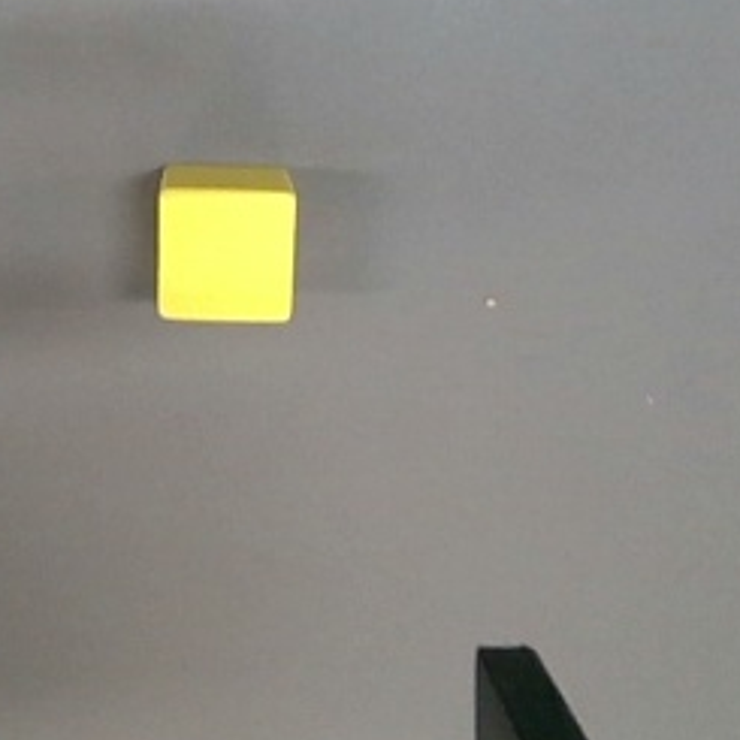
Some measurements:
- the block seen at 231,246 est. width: 5.3 centimetres
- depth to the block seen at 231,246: 42.4 centimetres
